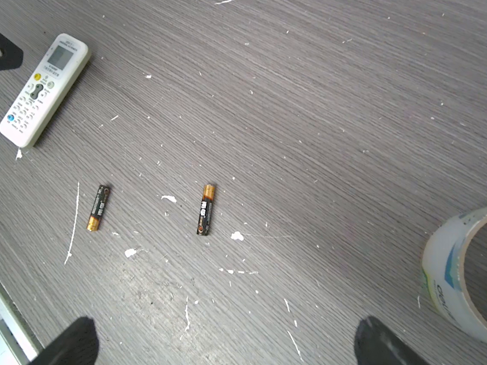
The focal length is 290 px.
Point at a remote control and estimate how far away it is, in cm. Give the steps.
Pixel: (56, 72)
Edges: (11, 141), (77, 40)
Size in pixels = √((77 − 11)² + (141 − 40)²) = 121 px
True size ≈ 13.1 cm
Distance = focal length × true size / size in pixels = 290 × 13.1 / 121 = 31.4 cm
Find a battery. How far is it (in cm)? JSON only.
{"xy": [102, 195], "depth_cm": 29.2}
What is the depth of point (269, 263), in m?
0.24
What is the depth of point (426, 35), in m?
0.26
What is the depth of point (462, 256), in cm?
17.0
